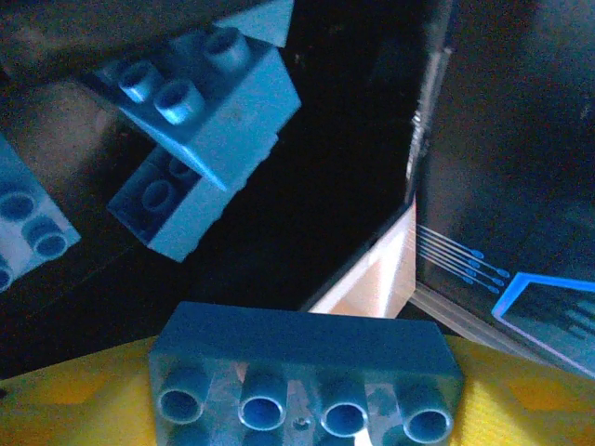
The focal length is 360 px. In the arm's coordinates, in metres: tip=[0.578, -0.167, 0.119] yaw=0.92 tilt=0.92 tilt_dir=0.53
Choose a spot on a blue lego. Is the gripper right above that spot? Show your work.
Blue lego: at (306, 363)
Where the gripper would land: (143, 227)
Gap right in the image: about -0.007 m (measured in the arm's xy plane; from this camera angle, the point appears right of the landing spot)
Gap up in the image: about 0.020 m (measured in the arm's xy plane; from this camera angle, the point appears below the landing spot)
Image right, in the arm's axes = (cos(yaw), sin(yaw)) = (cos(0.92), sin(0.92)) = (0.606, 0.796)
Image up, in the arm's axes = (-sin(yaw), cos(yaw)) = (-0.796, 0.606)
Move = gap right * image right + gap up * image up = -0.007 * (0.606, 0.796) + 0.020 * (-0.796, 0.606) = (-0.020, 0.007) m
Goal = tip + move = (0.578, -0.167) + (-0.020, 0.007) = (0.558, -0.160) m
Length of the move = sqrt((-0.020)^2 + 0.007^2) = 0.021 m
Lined up (within 0.02 m)? 0.021 >= 0.02, so no
